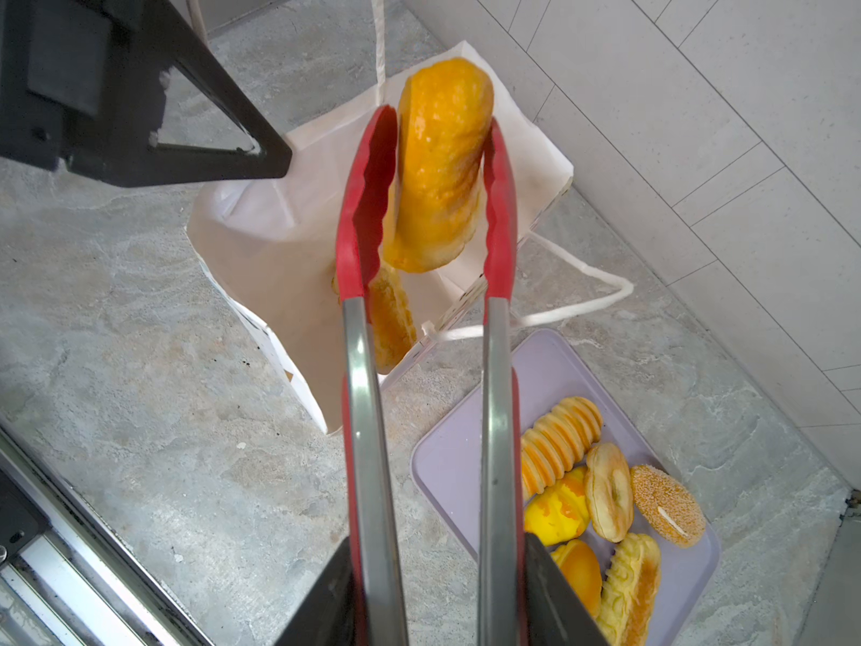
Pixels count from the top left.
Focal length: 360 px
To slide the ridged loaf at x=560, y=442 to the horizontal centre of the photo, which way should it move, right or left? left
Of the gripper's left or right sides in the wrist camera view, which one lacks the ridged loaf at x=560, y=442? left
Dragging the paper bag at x=275, y=246 to the right in the image: toward the centre or away from the centre? toward the centre
Suppose we store range-from-camera for the ridged loaf at x=560, y=442 and the orange oval bread at x=443, y=162. Which gets the maximum of the two ranges, the orange oval bread at x=443, y=162 or the ridged loaf at x=560, y=442? the ridged loaf
Which of the ridged loaf at x=560, y=442 or the orange oval bread at x=443, y=162 leaves more empty space between itself and the bottom of the image? the orange oval bread
